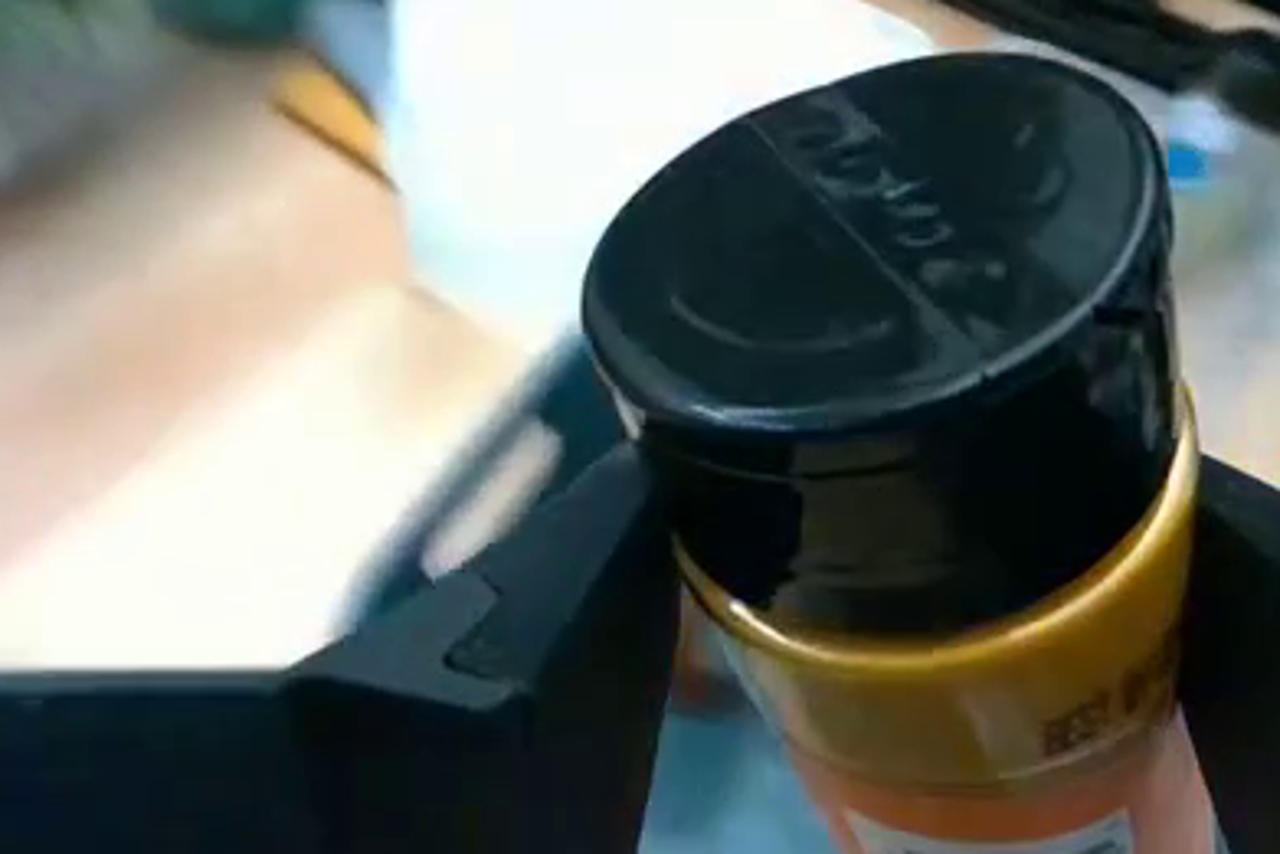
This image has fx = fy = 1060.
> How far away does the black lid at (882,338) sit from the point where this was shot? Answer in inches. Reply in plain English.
From the viewpoint of this photo, the black lid at (882,338) is 2.8 in away.
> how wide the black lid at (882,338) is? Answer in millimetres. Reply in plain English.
The estimated width of the black lid at (882,338) is 38 mm.
